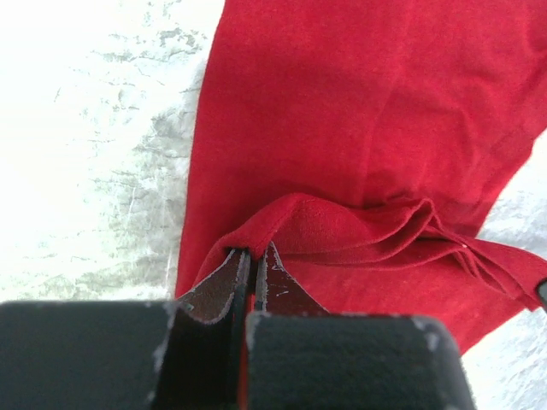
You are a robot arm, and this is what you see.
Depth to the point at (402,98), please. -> about 7.6in
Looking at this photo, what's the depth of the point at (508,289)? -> about 8.5in
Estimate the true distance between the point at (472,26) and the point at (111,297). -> about 10.1in
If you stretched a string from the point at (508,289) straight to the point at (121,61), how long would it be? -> about 10.1in
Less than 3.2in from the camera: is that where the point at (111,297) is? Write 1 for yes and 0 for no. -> 0
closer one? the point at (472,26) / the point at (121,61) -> the point at (121,61)
